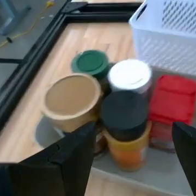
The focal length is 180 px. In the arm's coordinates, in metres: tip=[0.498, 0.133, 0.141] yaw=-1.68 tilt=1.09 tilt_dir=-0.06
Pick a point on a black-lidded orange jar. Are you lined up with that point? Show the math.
Black-lidded orange jar: at (126, 129)
Spot straight below the gripper: (140, 184)
Offset right in the picture ≈ -0.008 m
Offset up in the picture ≈ 0.021 m
Picture right, in the arm's axes = (cos(yaw), sin(yaw)) = (cos(-1.68), sin(-1.68)) = (-0.109, -0.994)
Picture up, in the arm's axes = (-sin(yaw), cos(yaw)) = (0.994, -0.109)
Move = offset right · picture right + offset up · picture up = -0.008 · (-0.109, -0.994) + 0.021 · (0.994, -0.109) = (0.022, 0.006) m
Target = tip + move = (0.498, 0.133) + (0.022, 0.006) = (0.520, 0.139) m
Length of the move = √(0.022² + 0.006²) = 0.023 m
Lined up (within 0.02 m)? 0.023 ≥ 0.02, so no
